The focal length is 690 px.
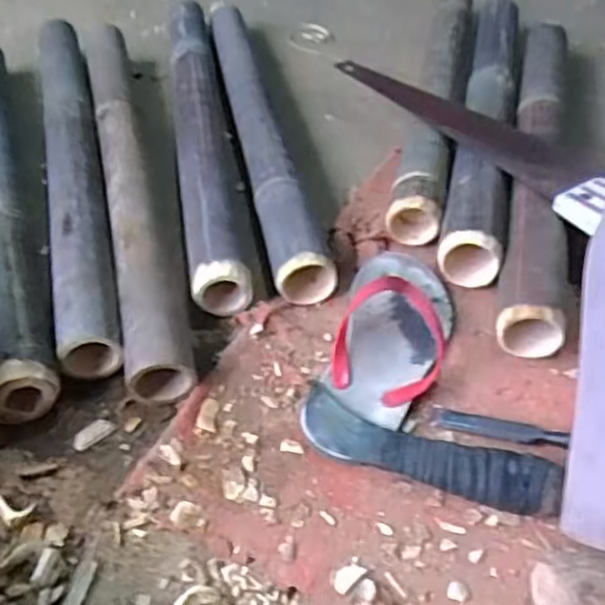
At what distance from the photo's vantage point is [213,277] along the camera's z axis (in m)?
0.630

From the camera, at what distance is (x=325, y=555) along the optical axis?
1.630 ft

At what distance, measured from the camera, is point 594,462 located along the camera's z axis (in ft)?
1.542

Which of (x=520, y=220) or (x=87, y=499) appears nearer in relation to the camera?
(x=87, y=499)

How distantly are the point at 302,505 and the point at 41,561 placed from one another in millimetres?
188

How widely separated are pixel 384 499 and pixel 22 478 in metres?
0.280

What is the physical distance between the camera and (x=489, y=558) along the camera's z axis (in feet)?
1.652

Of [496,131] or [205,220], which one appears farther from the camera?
[496,131]

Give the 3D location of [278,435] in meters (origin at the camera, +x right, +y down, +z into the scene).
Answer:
(-0.019, 0.108, 0.568)

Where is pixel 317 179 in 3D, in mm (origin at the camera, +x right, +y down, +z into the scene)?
(16, -134, 749)

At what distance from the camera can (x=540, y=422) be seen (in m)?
0.589

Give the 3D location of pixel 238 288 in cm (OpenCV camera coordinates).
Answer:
(-5.9, -1.3, 64.2)

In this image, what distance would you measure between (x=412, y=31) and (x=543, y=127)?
12.12 inches

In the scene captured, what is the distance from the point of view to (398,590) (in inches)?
19.06

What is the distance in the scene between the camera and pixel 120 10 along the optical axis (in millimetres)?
1206

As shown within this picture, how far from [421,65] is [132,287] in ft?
1.715

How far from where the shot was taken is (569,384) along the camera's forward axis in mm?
597

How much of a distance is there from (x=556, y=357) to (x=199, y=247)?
0.342m

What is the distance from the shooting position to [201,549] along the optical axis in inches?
19.91

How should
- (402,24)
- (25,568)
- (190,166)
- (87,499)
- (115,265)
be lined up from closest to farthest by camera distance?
(25,568) → (87,499) → (115,265) → (190,166) → (402,24)

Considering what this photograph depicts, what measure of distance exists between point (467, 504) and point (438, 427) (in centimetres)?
7.1

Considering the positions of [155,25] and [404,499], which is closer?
[404,499]

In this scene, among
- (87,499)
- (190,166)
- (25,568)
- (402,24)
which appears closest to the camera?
(25,568)
